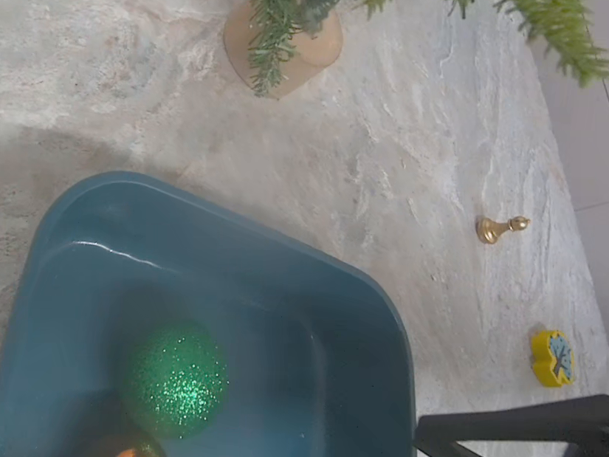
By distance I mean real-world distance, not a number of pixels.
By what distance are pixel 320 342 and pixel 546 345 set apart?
303 millimetres

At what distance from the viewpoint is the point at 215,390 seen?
24.1 centimetres

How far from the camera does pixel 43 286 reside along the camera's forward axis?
0.774 feet

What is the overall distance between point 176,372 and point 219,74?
219mm

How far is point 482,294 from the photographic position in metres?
0.546

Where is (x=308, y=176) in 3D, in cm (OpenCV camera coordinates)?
(-0.1, -3.8, 41.0)

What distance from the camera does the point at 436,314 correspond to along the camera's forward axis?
48.6cm

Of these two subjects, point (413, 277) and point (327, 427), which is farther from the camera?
point (413, 277)

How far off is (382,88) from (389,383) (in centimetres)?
28.1

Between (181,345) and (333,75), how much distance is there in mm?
301

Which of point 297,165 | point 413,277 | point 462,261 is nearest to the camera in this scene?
point 297,165

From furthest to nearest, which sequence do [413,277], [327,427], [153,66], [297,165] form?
1. [413,277]
2. [297,165]
3. [327,427]
4. [153,66]

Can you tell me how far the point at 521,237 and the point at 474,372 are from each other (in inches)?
7.28

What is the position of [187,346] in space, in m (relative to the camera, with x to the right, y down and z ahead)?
(-0.057, 0.055, 0.239)

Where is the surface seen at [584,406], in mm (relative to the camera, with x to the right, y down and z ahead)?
(117, 74, 272)

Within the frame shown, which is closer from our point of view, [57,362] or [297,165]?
[57,362]

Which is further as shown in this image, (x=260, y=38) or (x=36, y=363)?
(x=260, y=38)

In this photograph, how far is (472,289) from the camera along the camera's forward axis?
1.759 ft

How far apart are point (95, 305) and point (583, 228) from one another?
714mm

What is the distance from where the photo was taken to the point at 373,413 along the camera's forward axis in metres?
0.333

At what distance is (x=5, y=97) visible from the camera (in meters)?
0.243

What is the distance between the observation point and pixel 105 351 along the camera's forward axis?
0.835ft

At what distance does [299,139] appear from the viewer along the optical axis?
41.3 centimetres
